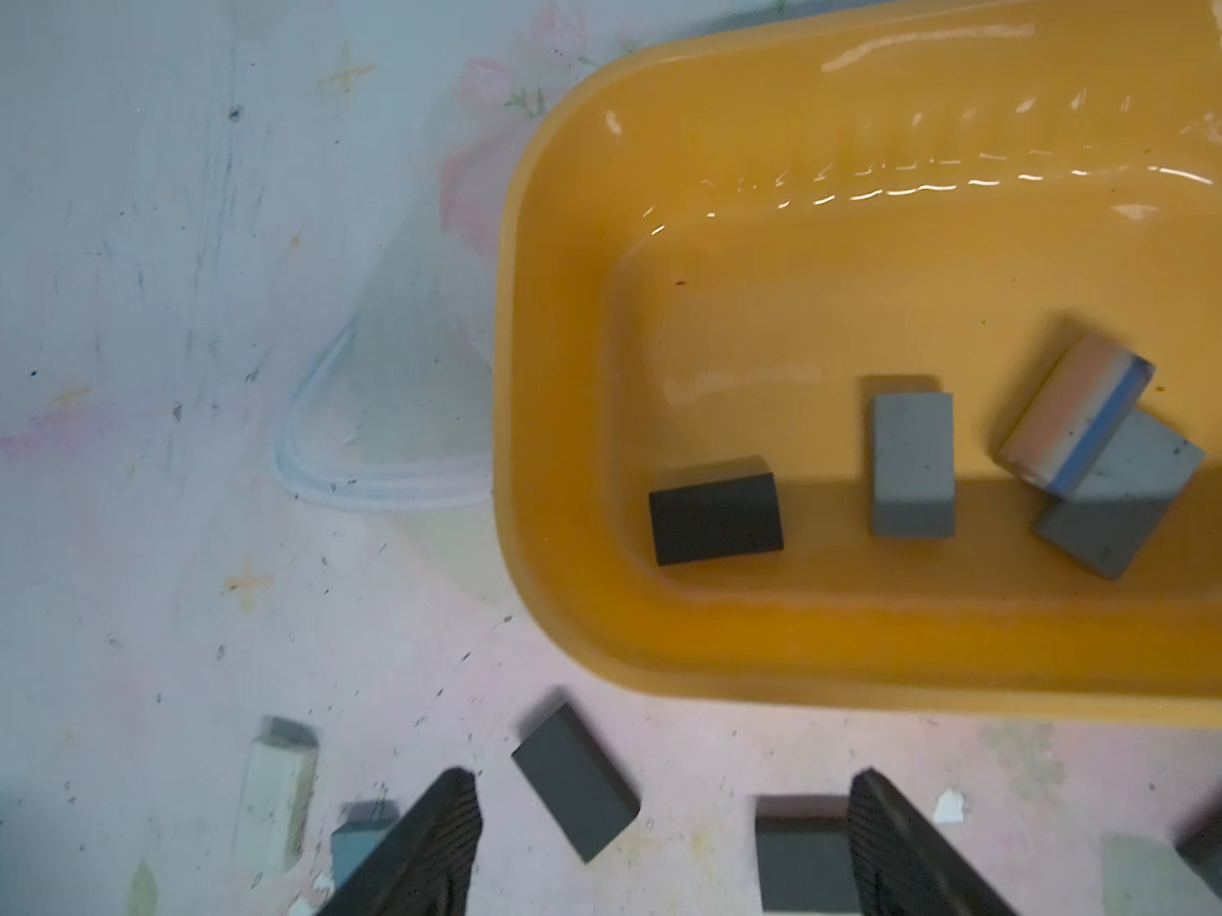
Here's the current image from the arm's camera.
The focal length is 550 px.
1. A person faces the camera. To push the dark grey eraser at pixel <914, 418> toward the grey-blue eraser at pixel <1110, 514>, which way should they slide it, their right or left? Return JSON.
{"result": "left"}
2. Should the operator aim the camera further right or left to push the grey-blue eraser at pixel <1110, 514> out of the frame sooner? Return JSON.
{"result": "left"}
